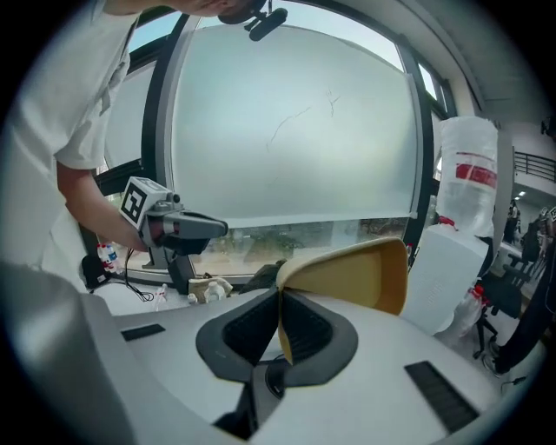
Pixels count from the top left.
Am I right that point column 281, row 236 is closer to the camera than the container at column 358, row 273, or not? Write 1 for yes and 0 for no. 0
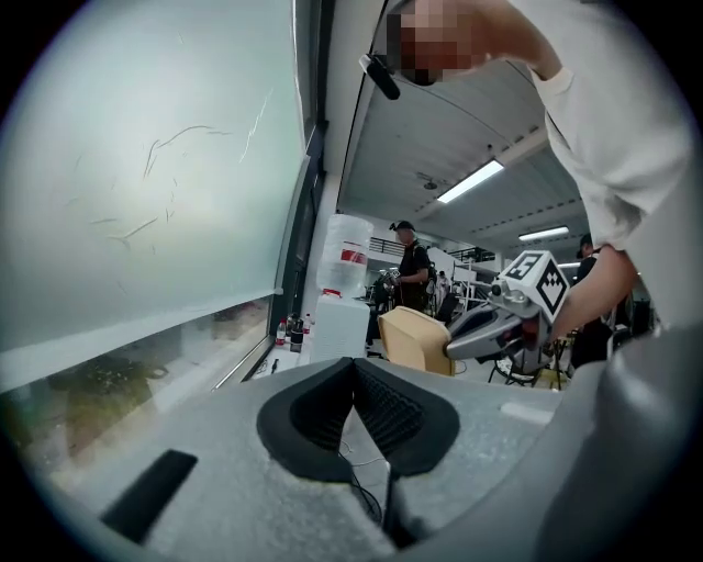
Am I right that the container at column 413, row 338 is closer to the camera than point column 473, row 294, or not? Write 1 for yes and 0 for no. 1
